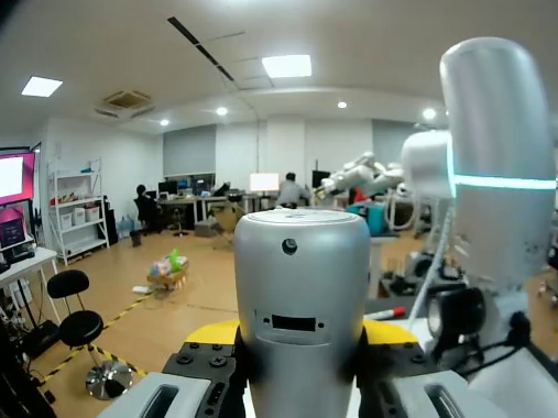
How far away from the viewer does the probe at x=301, y=312 sit?
1) 0.05 m
2) 0.10 m
3) 0.14 m
4) 0.07 m
4
Hey, which is nearer the camera, the spot at x=157, y=151 or the spot at x=201, y=59?
1) the spot at x=157, y=151
2) the spot at x=201, y=59
2
In this picture, how far from the camera is the spot at x=428, y=69?
1) 2.23 m
2) 6.33 m
3) 3.76 m
1
Work out how far the spot at x=156, y=231 is from the camera's viewpoint.
1) 7.40 m
2) 4.91 m
3) 11.15 m
4) 3.26 m
2
Give the depth of the spot at x=174, y=282 relative to the camera.
1) 2.19 m
2) 1.23 m
3) 0.69 m
1
Of the spot at x=115, y=202 and the spot at x=294, y=26, which lies nearer to the camera?
1) the spot at x=294, y=26
2) the spot at x=115, y=202
1
Calculate the distance from the spot at x=115, y=202 to the probe at x=301, y=312.
1) 5.41 m
2) 1.50 m
3) 0.79 m
4) 2.85 m
1
I'm wondering how far the spot at x=294, y=26 is from the spot at x=174, y=282.
1) 1.74 m
2) 0.64 m
3) 2.86 m
4) 1.06 m
3
